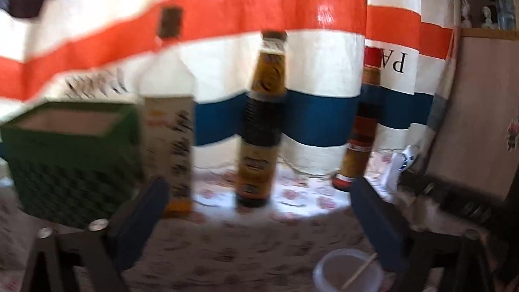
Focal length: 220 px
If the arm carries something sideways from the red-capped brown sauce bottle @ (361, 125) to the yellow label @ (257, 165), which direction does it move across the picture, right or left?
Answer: left
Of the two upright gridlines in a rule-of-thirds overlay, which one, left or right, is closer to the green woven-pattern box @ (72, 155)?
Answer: left
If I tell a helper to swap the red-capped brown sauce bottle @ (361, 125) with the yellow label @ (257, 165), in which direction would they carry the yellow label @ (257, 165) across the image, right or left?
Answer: right
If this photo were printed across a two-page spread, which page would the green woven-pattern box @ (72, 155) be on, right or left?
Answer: left
